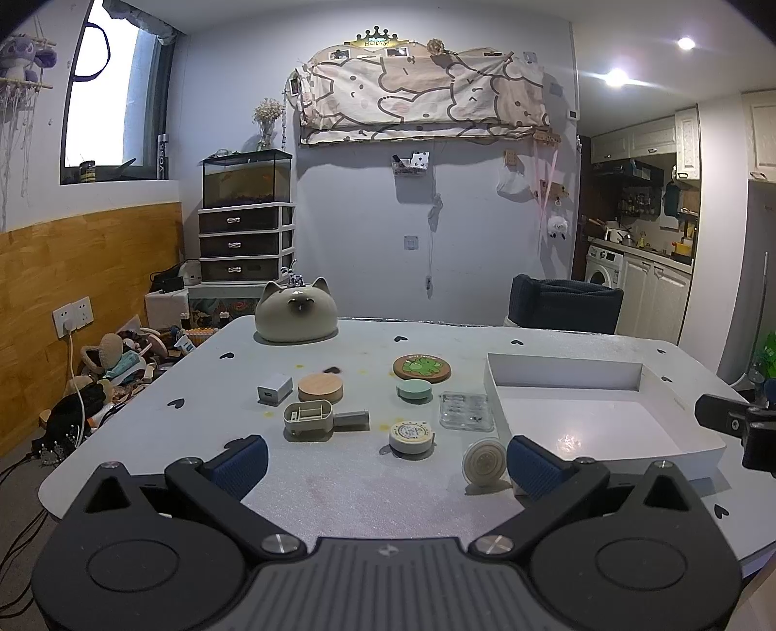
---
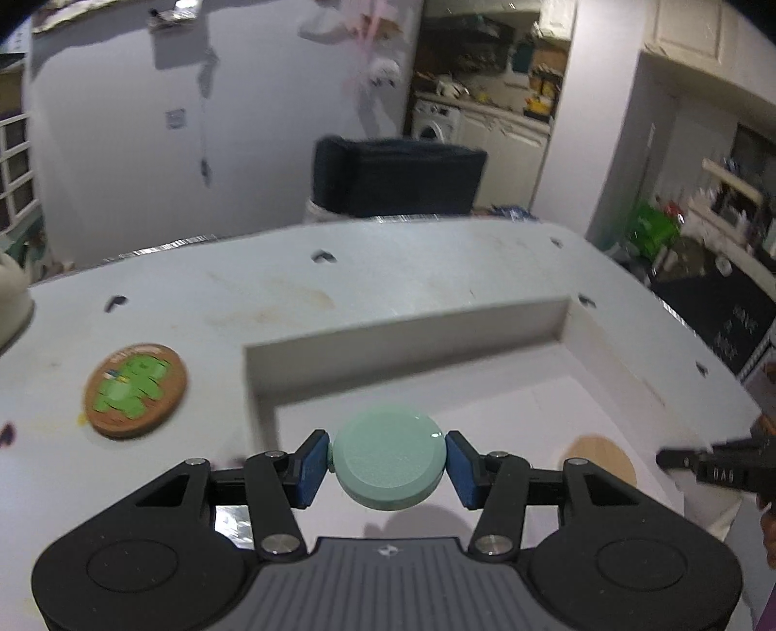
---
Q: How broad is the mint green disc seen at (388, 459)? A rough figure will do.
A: 42mm
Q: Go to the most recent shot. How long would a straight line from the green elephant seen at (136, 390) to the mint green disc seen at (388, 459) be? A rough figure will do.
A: 224mm
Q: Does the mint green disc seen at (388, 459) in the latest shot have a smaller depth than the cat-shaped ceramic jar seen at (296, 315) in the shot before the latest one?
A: Yes
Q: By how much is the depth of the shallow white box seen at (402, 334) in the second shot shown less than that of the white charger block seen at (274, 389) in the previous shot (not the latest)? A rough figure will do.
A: 222mm
